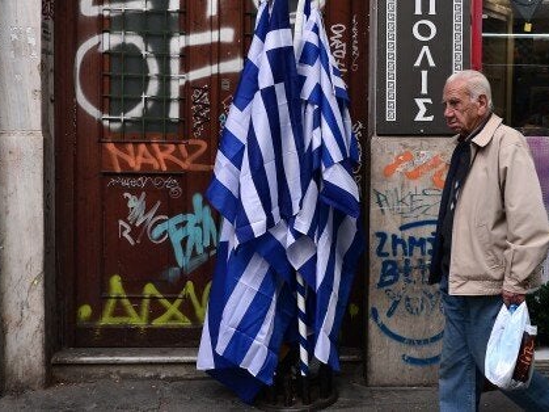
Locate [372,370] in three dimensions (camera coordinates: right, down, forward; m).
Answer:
(0.60, 1.00, 5.51)

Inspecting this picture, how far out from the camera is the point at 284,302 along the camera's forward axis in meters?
5.13

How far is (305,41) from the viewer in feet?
16.2

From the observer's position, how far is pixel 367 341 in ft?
18.1

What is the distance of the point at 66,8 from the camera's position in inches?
223

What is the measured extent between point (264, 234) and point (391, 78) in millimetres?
1275

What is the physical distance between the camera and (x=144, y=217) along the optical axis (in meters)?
5.77

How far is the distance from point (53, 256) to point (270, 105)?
1772 mm

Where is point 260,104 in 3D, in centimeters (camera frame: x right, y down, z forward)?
(-8, -54, 483)

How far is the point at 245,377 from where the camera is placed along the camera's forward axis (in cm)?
516

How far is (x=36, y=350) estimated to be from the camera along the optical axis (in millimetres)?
5440

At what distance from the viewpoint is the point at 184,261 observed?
5.80 m

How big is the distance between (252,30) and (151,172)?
110 centimetres

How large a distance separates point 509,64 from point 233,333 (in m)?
2.52

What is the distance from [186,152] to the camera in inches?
226

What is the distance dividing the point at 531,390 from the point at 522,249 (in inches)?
32.3

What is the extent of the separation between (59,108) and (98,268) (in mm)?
1036

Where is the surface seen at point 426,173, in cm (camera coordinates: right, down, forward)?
(91, -19, 544)
